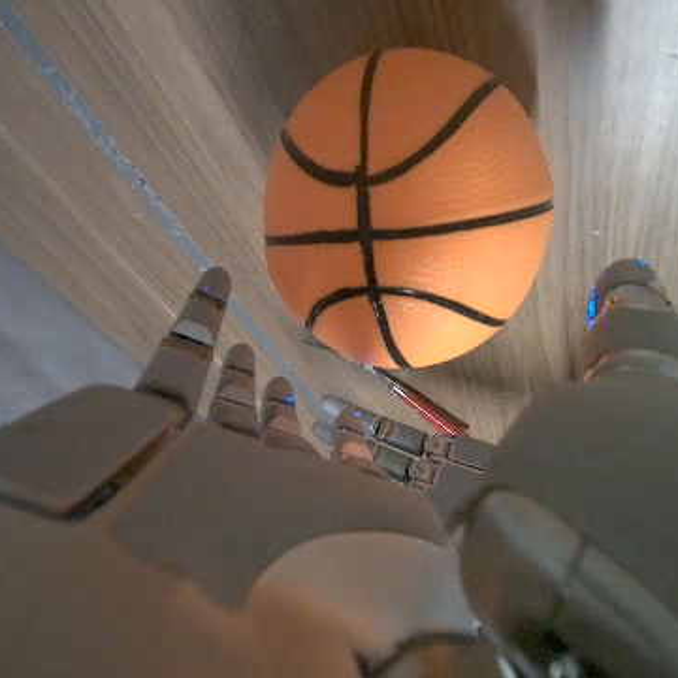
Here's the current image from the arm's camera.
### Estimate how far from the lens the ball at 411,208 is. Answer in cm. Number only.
12.2

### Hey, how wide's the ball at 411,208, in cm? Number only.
9.8

